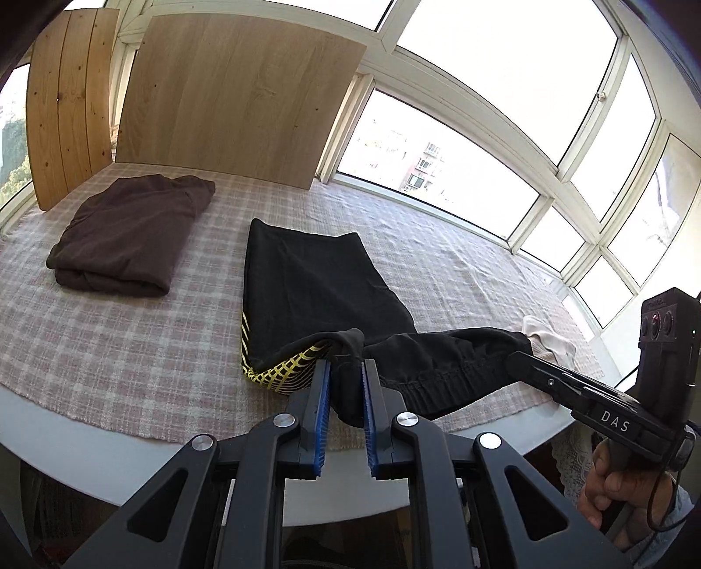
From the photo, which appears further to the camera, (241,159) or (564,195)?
(564,195)

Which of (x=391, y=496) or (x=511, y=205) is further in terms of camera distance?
(x=511, y=205)

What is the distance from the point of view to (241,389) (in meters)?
0.254

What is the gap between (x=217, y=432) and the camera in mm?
213

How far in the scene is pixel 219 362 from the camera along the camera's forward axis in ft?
0.863

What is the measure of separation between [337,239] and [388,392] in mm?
428

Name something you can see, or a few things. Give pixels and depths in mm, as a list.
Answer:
- black garment (316,280): 388 mm
- plaid cloth (132,350): 222 mm

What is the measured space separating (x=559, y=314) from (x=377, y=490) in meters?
1.057

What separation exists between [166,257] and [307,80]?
491 mm

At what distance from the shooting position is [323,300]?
37.1cm

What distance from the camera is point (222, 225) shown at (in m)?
0.423

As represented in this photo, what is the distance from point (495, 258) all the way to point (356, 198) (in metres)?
0.565

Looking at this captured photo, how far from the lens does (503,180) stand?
2.775 ft

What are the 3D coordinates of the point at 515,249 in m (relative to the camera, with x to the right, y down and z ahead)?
(0.772, -0.215, 1.050)

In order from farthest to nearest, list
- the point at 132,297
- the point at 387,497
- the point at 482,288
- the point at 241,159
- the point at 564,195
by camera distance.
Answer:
the point at 564,195
the point at 482,288
the point at 241,159
the point at 132,297
the point at 387,497

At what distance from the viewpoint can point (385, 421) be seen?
75mm

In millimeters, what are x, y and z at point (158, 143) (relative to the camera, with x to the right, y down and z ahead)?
(-456, -371, 460)

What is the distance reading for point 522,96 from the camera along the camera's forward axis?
0.579 meters
